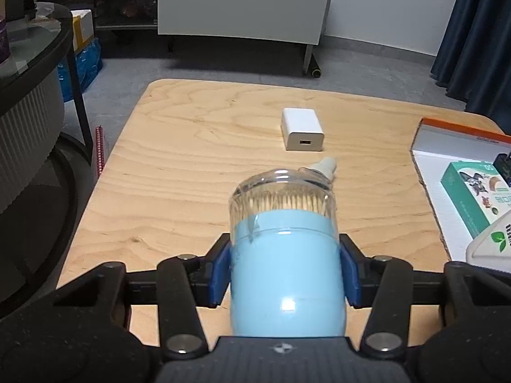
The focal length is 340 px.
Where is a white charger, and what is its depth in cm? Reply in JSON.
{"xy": [302, 135], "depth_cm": 36.1}
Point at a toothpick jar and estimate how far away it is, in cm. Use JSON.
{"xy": [285, 246], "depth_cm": 12.0}
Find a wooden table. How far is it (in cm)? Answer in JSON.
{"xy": [196, 173], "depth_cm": 32.5}
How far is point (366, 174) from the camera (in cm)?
36.0
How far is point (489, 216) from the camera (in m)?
0.286
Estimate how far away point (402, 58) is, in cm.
173.7
